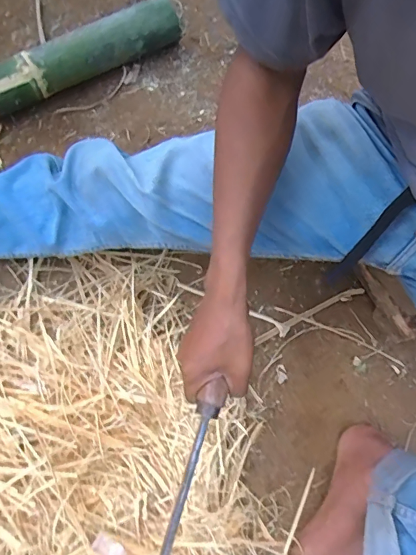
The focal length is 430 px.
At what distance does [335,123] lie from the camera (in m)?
0.48

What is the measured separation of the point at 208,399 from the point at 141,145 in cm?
47.3

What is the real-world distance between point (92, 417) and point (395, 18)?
53.9 centimetres

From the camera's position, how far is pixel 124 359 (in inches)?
23.64

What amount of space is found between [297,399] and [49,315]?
1.271 feet

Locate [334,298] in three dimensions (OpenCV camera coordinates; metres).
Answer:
(0.195, 0.032, 0.664)

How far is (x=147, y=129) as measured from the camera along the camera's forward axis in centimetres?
73.0

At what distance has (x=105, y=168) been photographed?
499mm

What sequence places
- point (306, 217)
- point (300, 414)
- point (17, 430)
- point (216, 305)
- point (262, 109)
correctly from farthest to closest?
point (300, 414) → point (17, 430) → point (306, 217) → point (216, 305) → point (262, 109)

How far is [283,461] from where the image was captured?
61.5 centimetres

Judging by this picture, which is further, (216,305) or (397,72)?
(216,305)

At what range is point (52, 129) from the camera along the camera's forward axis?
29.90 inches

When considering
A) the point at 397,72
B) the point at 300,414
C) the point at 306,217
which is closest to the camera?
the point at 397,72

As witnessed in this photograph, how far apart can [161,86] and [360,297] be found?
505mm

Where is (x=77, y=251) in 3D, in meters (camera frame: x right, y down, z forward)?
(-0.180, -0.037, 0.586)

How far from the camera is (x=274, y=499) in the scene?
599 mm

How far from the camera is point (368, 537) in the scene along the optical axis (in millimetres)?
472

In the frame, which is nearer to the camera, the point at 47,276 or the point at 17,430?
the point at 17,430

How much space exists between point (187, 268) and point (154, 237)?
0.378ft

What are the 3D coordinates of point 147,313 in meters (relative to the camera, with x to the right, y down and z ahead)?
(-0.088, 0.052, 0.624)

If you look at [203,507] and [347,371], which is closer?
[203,507]

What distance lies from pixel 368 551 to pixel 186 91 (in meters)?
0.72

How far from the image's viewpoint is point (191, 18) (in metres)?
0.79
